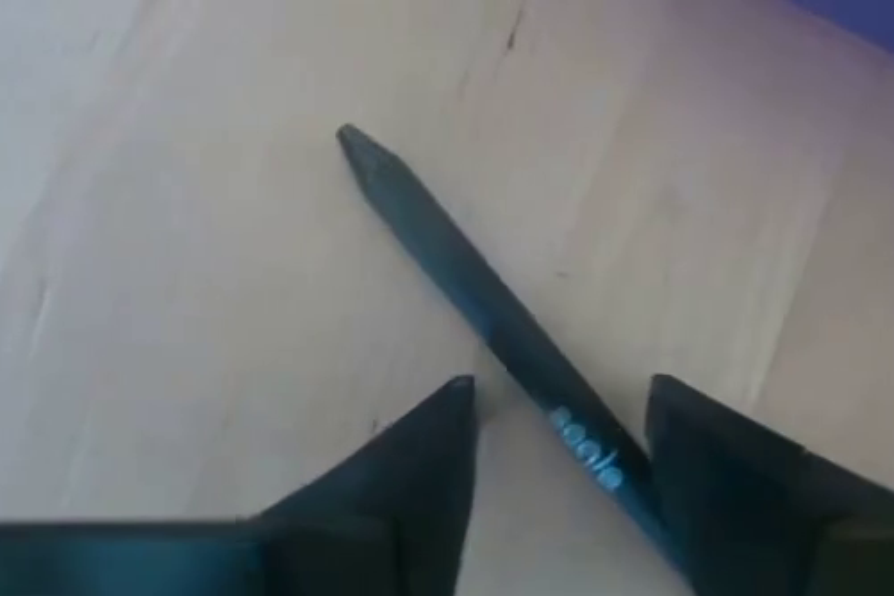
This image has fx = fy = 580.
I need to line up with the thin dark shaft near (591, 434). How far sideways? No need to be exact.
=> 3 mm right
What's the distance from my viewpoint to the thin dark shaft? No need to be exact.
=> 92 mm
